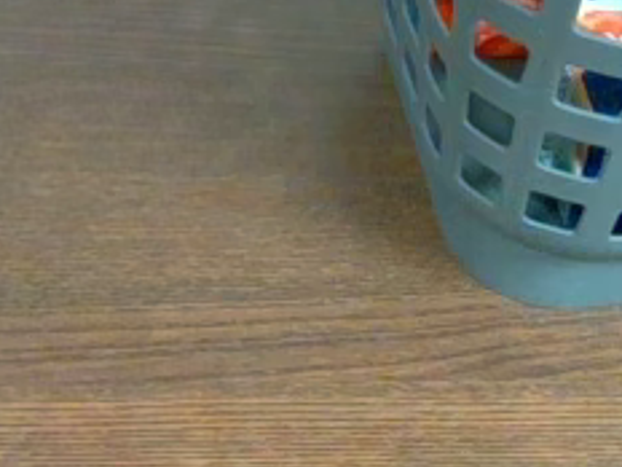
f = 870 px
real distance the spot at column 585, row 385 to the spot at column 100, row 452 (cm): 15
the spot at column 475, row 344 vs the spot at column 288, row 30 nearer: spot at column 475, row 344
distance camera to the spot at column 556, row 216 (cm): 27
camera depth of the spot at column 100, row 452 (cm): 25
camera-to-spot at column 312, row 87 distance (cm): 38
